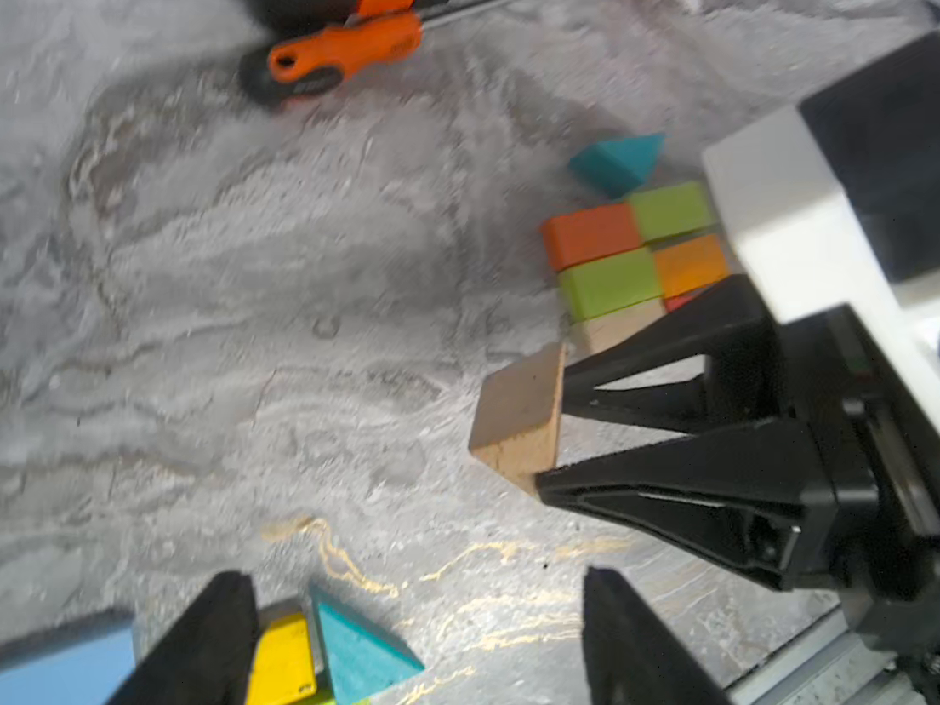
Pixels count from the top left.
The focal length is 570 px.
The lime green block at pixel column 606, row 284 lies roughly 0.274 m from the fingertips.
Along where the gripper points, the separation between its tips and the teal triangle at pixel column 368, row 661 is 0.086 m.
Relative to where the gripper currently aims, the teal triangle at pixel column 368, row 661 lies 0.023 m to the left and 0.157 m down.
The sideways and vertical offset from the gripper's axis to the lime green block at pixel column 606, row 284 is 0.111 m to the right and 0.068 m down.
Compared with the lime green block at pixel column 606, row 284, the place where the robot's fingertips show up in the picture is lower.
